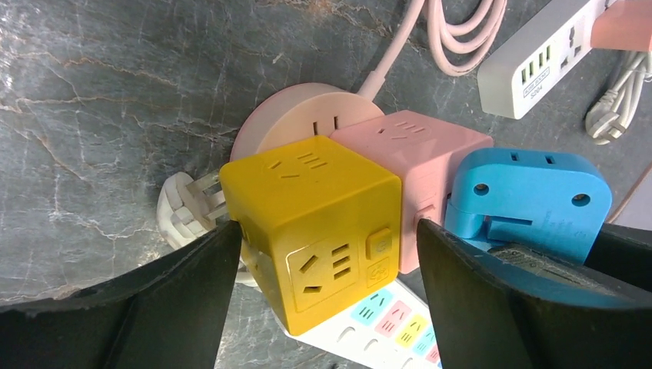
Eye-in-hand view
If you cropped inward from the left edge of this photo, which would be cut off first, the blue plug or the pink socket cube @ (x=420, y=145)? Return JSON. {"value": "the pink socket cube"}
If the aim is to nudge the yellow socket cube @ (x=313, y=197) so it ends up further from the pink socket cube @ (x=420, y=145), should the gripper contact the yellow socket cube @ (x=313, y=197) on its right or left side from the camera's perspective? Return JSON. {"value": "right"}
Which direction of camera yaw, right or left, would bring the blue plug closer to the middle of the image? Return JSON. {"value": "right"}
